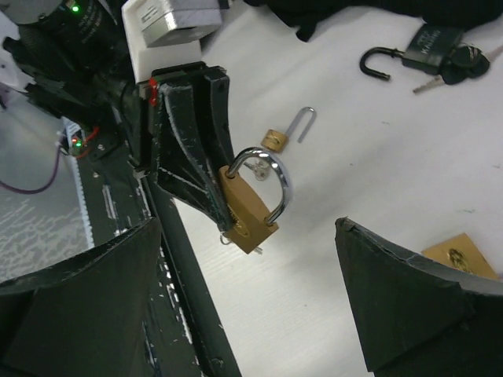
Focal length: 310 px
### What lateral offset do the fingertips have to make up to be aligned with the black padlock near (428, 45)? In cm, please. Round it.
22 cm right or so.

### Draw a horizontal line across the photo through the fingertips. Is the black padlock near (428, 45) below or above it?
In the photo, the black padlock near (428, 45) is above the fingertips.

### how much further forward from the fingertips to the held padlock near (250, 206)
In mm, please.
About 59 mm.

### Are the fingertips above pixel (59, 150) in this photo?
No.

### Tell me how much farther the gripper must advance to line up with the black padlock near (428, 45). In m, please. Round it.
Roughly 0.29 m ahead of the tips.

